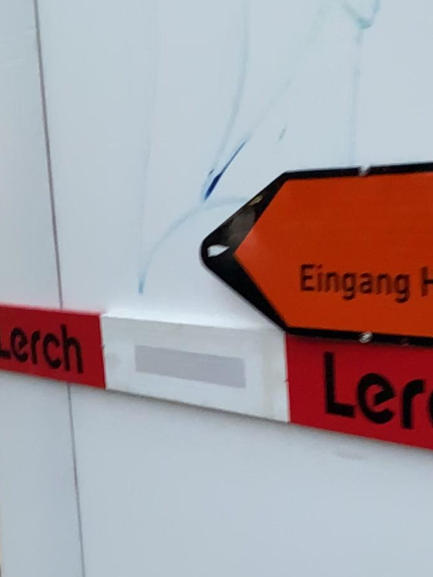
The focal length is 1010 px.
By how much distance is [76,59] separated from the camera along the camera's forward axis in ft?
6.32

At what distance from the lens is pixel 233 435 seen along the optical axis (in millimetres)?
1720

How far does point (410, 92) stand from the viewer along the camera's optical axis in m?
1.35

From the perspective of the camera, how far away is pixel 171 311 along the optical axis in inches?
71.4

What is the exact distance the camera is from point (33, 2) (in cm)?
202

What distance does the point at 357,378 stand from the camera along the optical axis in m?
1.46

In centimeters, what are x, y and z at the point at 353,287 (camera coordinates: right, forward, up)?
(19, 143, 0)

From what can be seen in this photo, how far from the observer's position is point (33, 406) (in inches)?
87.5

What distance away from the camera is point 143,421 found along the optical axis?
192cm

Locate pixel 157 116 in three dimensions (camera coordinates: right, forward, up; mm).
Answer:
(-101, 1783, 298)

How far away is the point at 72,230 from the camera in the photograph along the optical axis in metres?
2.01

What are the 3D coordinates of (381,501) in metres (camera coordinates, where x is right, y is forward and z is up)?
(0.24, 1.46, -0.31)
